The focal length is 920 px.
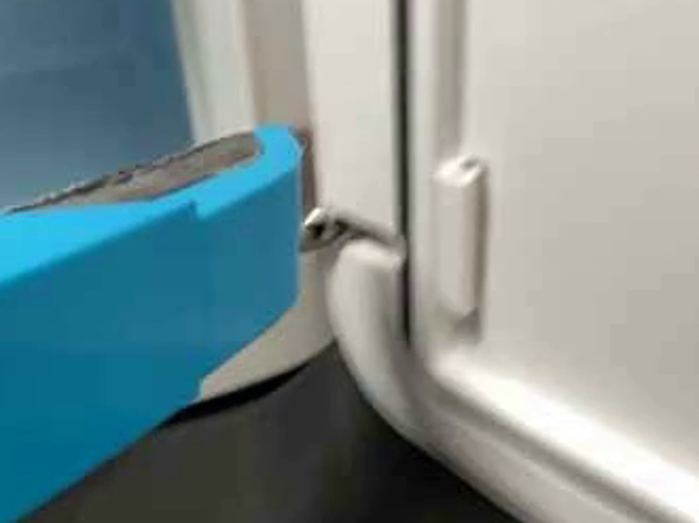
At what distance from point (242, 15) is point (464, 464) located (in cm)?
11.5

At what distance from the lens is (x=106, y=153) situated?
1.008 ft

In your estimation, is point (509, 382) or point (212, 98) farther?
point (212, 98)

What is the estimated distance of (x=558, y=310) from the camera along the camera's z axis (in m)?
0.182

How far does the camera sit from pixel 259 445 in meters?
0.239

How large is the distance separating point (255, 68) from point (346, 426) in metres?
0.095

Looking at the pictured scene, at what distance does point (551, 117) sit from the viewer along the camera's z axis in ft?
0.541

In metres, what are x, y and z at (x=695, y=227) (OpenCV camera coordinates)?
(0.056, -0.005, 0.153)

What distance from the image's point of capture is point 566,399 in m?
0.190

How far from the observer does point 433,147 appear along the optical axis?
18.1cm

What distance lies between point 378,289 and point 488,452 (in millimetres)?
44

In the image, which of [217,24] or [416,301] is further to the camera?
[217,24]

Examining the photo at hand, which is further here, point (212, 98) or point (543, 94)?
point (212, 98)

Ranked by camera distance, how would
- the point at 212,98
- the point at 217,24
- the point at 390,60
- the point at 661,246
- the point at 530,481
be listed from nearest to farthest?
the point at 661,246
the point at 390,60
the point at 530,481
the point at 217,24
the point at 212,98

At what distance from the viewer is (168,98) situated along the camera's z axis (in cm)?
29.3

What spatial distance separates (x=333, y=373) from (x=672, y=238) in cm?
11.9

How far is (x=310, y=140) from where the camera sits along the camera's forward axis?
21.8 centimetres

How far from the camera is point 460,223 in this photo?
185mm

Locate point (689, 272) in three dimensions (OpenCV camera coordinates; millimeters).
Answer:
(56, 2, 157)

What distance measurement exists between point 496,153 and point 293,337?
95mm

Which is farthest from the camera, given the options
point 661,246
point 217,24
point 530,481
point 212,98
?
point 212,98

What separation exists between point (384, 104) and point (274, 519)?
0.101m

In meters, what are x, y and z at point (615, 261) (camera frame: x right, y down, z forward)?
(0.047, 0.000, 0.167)
